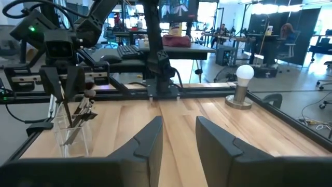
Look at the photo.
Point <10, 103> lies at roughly 586 mm from the camera.
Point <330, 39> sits 4060 mm from the camera.
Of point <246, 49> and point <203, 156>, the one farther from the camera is point <246, 49>.
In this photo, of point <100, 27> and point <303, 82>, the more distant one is point <303, 82>.
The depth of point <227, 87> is 769 mm.
